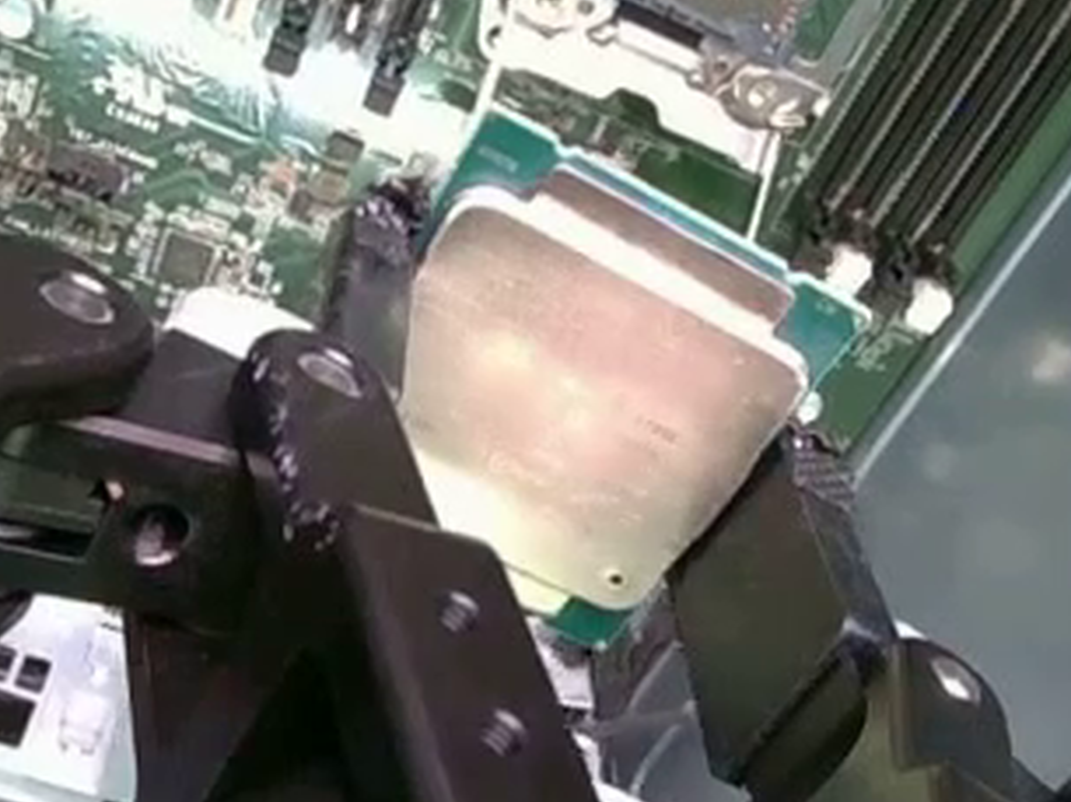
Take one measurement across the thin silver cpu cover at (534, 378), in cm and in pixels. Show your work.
True size ≈ 4.1 cm
Edges: (415, 292), (716, 509)
Size in the image = √((716 − 415)² + (509 − 292)²) = 371 px
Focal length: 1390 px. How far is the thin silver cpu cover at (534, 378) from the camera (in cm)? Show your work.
Distance = focal length × true size ÷ size in the image = 1390 × 4.1 ÷ 371 = 15.4 cm
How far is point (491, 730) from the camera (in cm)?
8.0
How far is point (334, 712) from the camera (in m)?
0.086
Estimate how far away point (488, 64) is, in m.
0.282
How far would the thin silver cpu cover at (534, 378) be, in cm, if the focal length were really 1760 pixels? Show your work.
Distance = focal length × true size ÷ size in the image = 1760 × 4.1 ÷ 371 = 19.5 cm
